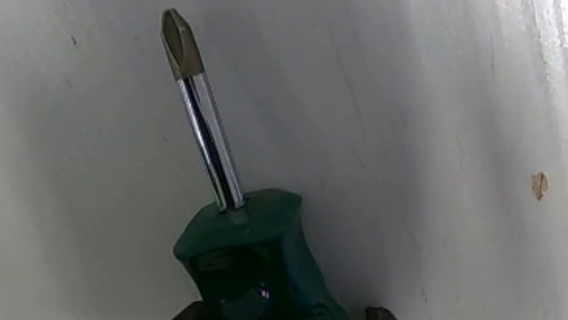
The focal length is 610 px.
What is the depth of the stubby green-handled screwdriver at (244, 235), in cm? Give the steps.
Actual size ~ 2.6 cm
Edge pixels: (176, 256), (299, 219)
Size in the image = sqrt((299 - 176)**2 + (256 - 219)**2) = 128 px
Depth = focal length * actual size / size in the image = 610 * 2.6 / 128 = 12.4 cm
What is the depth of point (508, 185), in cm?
12.8
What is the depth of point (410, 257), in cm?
14.0
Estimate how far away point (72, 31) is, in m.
0.120
